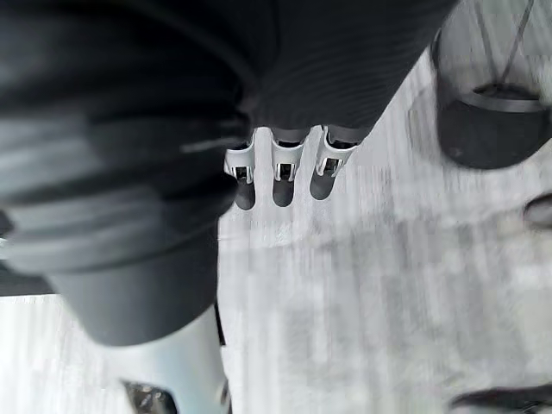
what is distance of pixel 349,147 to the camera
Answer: Pixel 349,147 sits about 12.9 cm away.
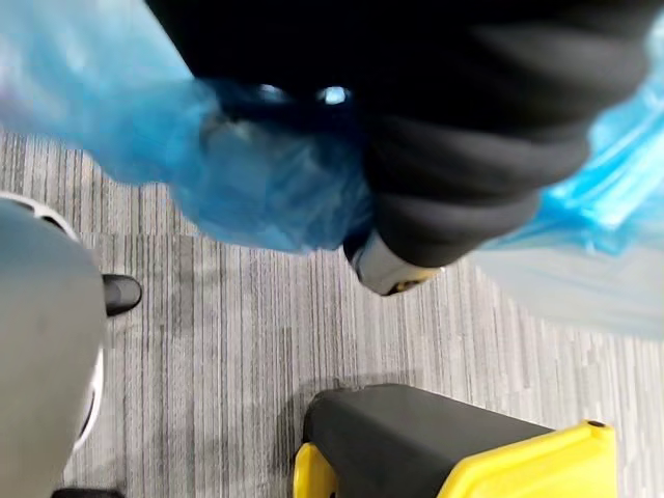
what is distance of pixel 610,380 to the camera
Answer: Pixel 610,380 sits about 133.1 cm away.
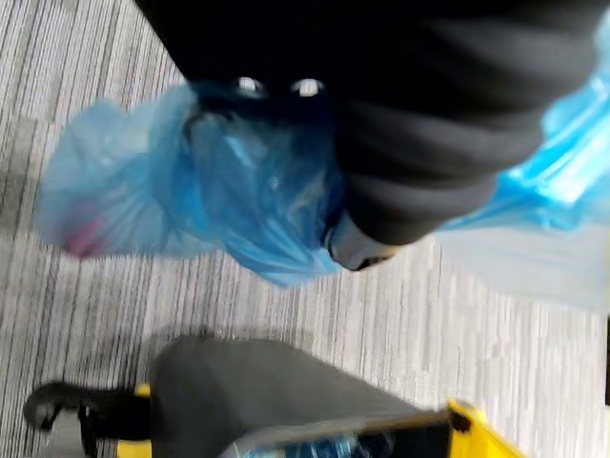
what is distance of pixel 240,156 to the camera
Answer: Pixel 240,156 sits about 9.9 cm away.
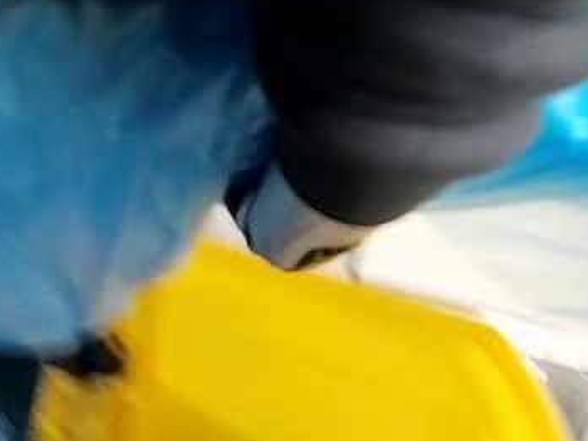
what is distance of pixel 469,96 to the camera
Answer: Pixel 469,96 sits about 5.9 cm away.
